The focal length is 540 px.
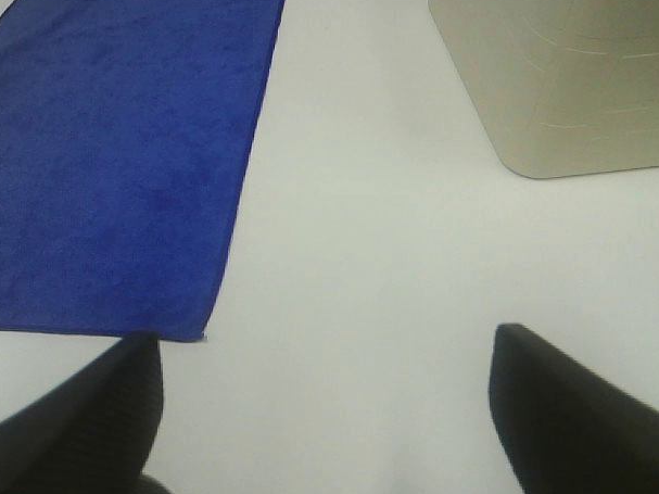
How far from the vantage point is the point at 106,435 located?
0.09 m

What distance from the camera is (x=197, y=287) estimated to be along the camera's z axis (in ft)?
1.35

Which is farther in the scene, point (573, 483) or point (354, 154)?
point (354, 154)

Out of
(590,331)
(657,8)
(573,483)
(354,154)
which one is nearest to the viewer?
(573,483)

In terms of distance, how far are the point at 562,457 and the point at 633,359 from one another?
1.069 feet

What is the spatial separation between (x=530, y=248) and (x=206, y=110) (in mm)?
321

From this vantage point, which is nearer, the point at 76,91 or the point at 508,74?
the point at 508,74

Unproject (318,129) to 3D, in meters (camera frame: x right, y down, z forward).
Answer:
(-0.010, -0.111, 0.508)

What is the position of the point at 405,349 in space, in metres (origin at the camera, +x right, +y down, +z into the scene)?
(0.053, 0.071, 0.382)

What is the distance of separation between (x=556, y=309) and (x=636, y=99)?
0.16 meters

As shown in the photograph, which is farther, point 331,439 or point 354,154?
point 354,154

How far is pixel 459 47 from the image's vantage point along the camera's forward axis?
1.726 feet

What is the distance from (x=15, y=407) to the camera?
14.20 inches

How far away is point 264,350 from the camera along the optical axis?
0.38 metres

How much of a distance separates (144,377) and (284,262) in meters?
0.32

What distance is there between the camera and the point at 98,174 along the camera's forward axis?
1.559ft

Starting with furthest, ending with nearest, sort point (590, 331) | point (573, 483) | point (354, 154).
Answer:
1. point (354, 154)
2. point (590, 331)
3. point (573, 483)

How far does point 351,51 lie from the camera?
577 mm

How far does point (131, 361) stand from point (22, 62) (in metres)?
0.58

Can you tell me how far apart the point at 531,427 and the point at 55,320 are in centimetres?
37.5

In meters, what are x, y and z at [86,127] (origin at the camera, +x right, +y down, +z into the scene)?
(-0.229, -0.113, 0.508)

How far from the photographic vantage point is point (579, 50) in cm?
33.9

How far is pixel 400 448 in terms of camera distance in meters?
0.34
